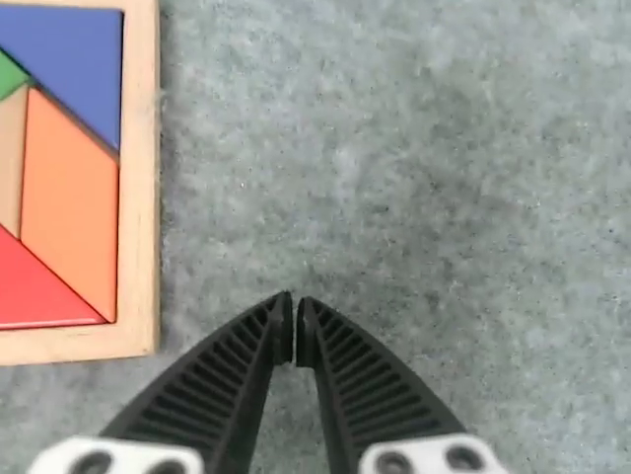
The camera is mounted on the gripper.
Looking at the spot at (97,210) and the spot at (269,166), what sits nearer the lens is the spot at (97,210).
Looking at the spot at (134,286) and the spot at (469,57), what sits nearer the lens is the spot at (134,286).
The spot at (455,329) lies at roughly 15.0 cm from the camera.
